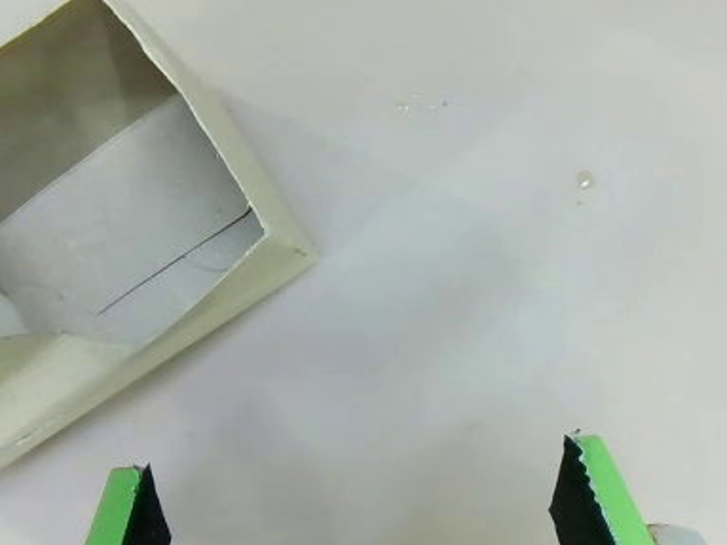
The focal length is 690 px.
What is the distance between the camera and point x=293, y=403? Give it in mm.
241mm.
How far does point x=293, y=403 sit from point x=188, y=289? Give it in mm.
57mm.
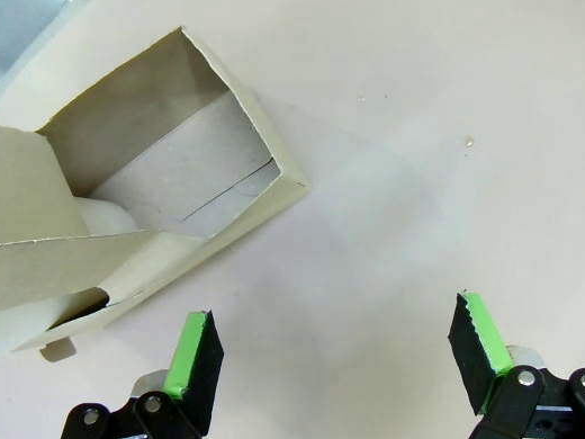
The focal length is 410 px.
What is the distance between the camera and the carrier at x=177, y=161? Give it in mm.
262mm.
How far does the carrier at x=177, y=161 sit from point x=509, y=281? Give it in mm.
224mm.
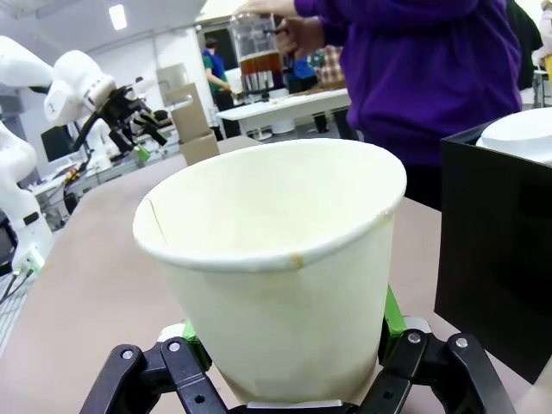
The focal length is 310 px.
What is the distance between the camera and point x=95, y=212? Give it in mm.
714mm.
How far does point x=330, y=316 sit from point x=425, y=250? Give it in mm.
263mm.
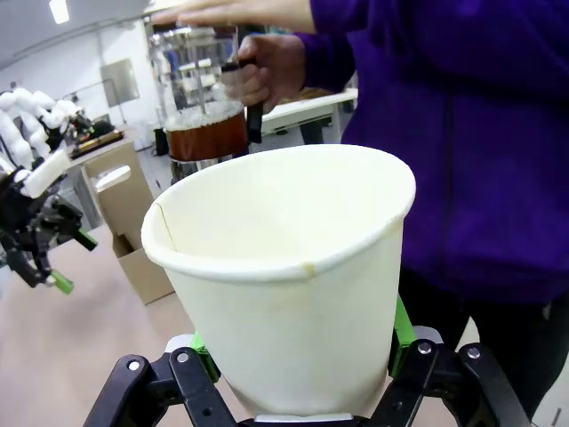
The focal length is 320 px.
What is the distance between the camera and point x=61, y=183? Give it in mm.
1850mm.
How far does point x=39, y=56 sit from point x=61, y=183? Give it in mm.
4594mm.
